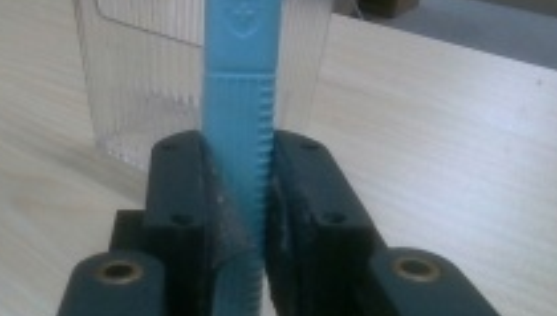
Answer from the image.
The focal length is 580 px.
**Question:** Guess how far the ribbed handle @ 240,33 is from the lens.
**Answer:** Around 7.9 centimeters.

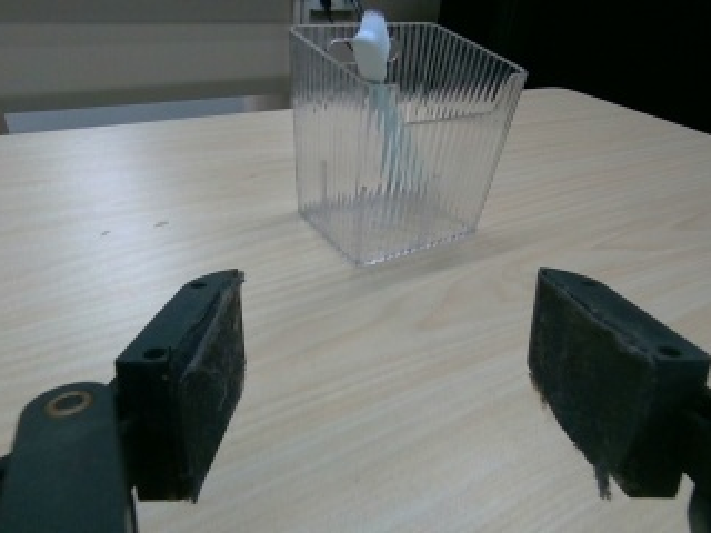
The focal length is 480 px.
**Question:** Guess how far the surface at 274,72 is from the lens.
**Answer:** Around 160.2 centimeters.

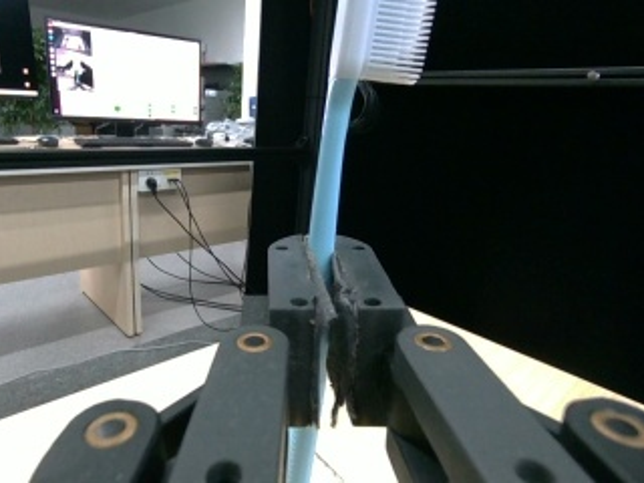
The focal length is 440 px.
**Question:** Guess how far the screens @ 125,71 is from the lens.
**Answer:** Around 161.8 centimeters.

